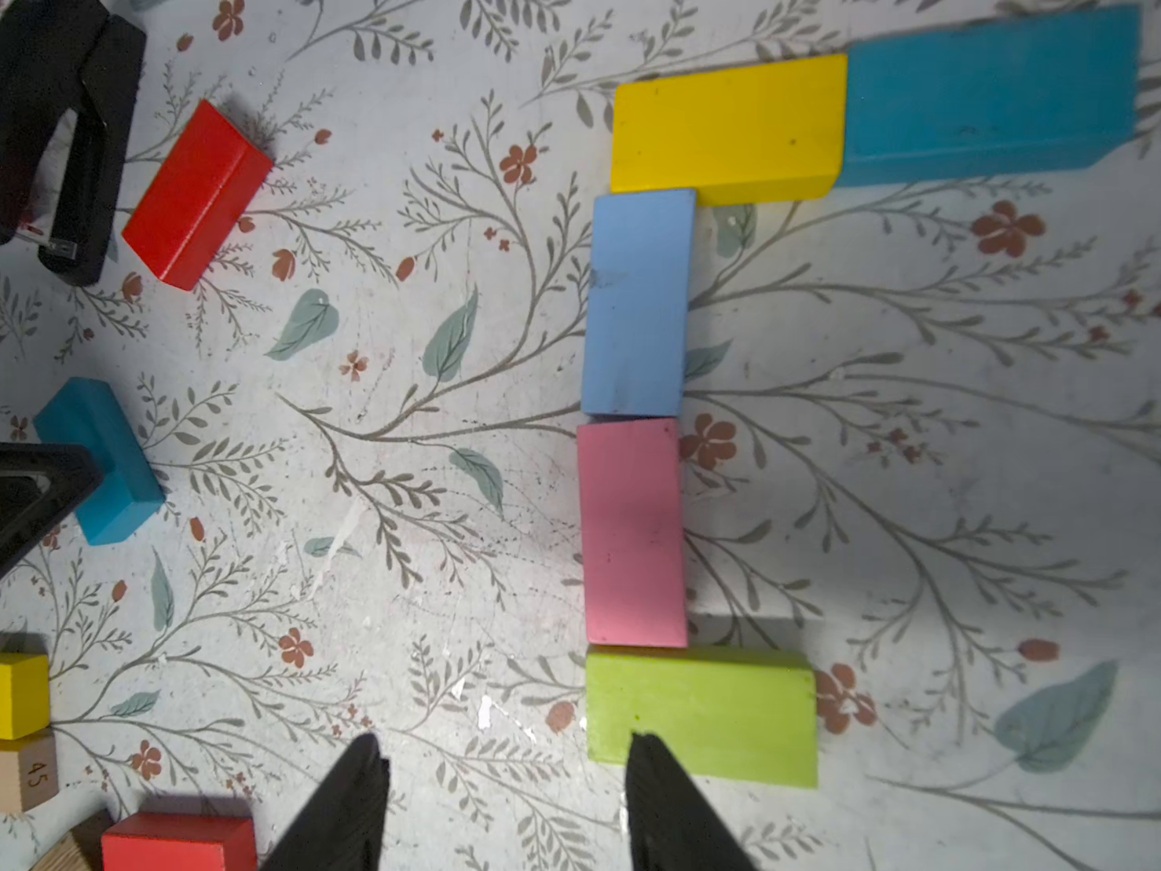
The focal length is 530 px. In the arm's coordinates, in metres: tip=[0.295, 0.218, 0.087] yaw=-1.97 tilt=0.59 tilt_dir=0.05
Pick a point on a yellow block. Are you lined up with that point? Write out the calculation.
Yellow block: at (735, 135)
Spot straight below the gripper: (582, 646)
Gap right in the picture ≈ 0.047 m
Gap up in the picture ≈ 0.138 m
Picture right, in the arm's axes = (cos(yaw), sin(yaw)) = (cos(-1.97), sin(-1.97)) = (-0.389, -0.921)
Picture up, in the arm's axes = (-sin(yaw), cos(yaw)) = (0.921, -0.389)
Move = gap right * picture right + gap up * picture up = 0.047 * (-0.389, -0.921) + 0.138 * (0.921, -0.389) = (0.109, -0.097) m
Goal = tip + move = (0.295, 0.218) + (0.109, -0.097) = (0.404, 0.121) m
Distance to move = sqrt(0.109^2 + (-0.097)^2) = 0.146 m
Lined up (within 0.02 m)? 0.146 >= 0.02, so no
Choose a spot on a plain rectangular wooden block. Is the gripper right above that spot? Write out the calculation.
Plain rectangular wooden block: at (625, 453)
Spot straight below the gripper: (582, 646)
Gap right in the picture ≈ 0.015 m
Gap up in the picture ≈ 0.056 m
Picture right, in the arm's axes = (cos(yaw), sin(yaw)) = (cos(-1.97), sin(-1.97)) = (-0.389, -0.921)
Picture up, in the arm's axes = (-sin(yaw), cos(yaw)) = (0.921, -0.389)
Move = gap right * picture right + gap up * picture up = 0.015 * (-0.389, -0.921) + 0.056 * (0.921, -0.389) = (0.046, -0.036) m
Goal = tip + move = (0.295, 0.218) + (0.046, -0.036) = (0.341, 0.182) m
Distance to move = sqrt(0.046^2 + (-0.036)^2) = 0.058 m
Lined up (within 0.02 m)? 0.058 >= 0.02, so no
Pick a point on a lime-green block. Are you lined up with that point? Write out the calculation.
Lime-green block: at (725, 701)
Spot straight below the gripper: (582, 646)
Gap right in the picture ≈ 0.042 m
Gap up in the picture ≈ -0.007 m
Picture right, in the arm's axes = (cos(yaw), sin(yaw)) = (cos(-1.97), sin(-1.97)) = (-0.389, -0.921)
Picture up, in the arm's axes = (-sin(yaw), cos(yaw)) = (0.921, -0.389)
Move = gap right * picture right + gap up * picture up = 0.042 * (-0.389, -0.921) + (-0.007) * (0.921, -0.389) = (-0.023, -0.036) m
Goal = tip + move = (0.295, 0.218) + (-0.023, -0.036) = (0.272, 0.182) m
Distance to move = sqrt((-0.023)^2 + (-0.036)^2) = 0.043 m
Lined up (within 0.02 m)? 0.043 >= 0.02, so no
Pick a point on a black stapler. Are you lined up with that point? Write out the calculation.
Black stapler: at (60, 56)
Spot straight below the gripper: (582, 646)
Gap right in the picture ≈ -0.193 m
Gap up in the picture ≈ 0.200 m
Picture right, in the arm's axes = (cos(yaw), sin(yaw)) = (cos(-1.97), sin(-1.97)) = (-0.389, -0.921)
Picture up, in the arm's axes = (-sin(yaw), cos(yaw)) = (0.921, -0.389)
Move = gap right * picture right + gap up * picture up = -0.193 * (-0.389, -0.921) + 0.200 * (0.921, -0.389) = (0.259, 0.100) m
Goal = tip + move = (0.295, 0.218) + (0.259, 0.100) = (0.554, 0.318) m
Distance to move = sqrt(0.259^2 + 0.100^2) = 0.278 m
Lined up (within 0.02 m)? 0.278 >= 0.02, so no
